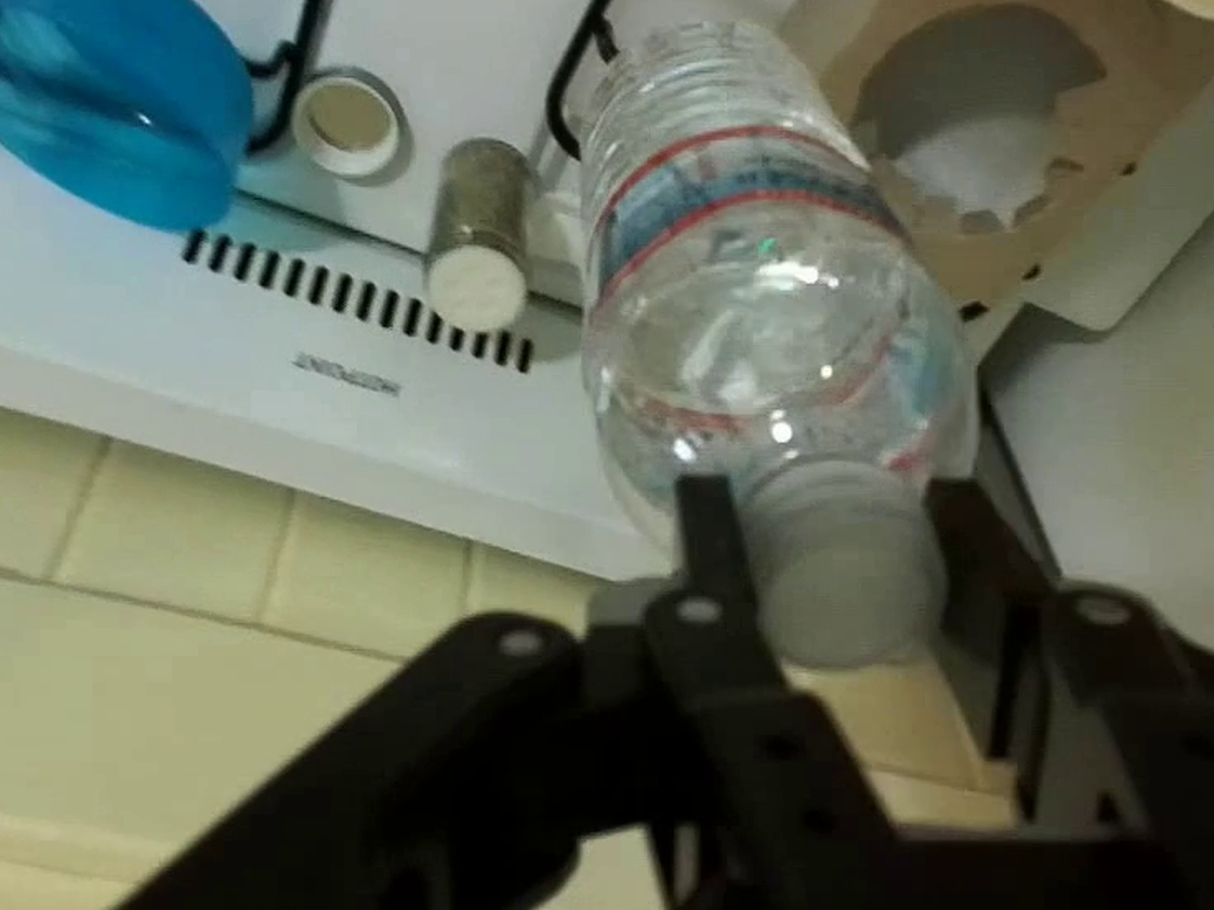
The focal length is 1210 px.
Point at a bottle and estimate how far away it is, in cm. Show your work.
Location: (773, 354)
Edges: (588, 386), (953, 307)
Span in the image = sqrt((953 - 588)^2 + (386 - 307)^2) = 373 px
Actual span ≈ 5.9 cm
Depth = focal length * actual span / span in the image = 1210 * 5.9 / 373 = 19.1 cm
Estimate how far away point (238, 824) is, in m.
0.09
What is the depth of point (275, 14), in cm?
51.2
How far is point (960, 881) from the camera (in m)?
0.09
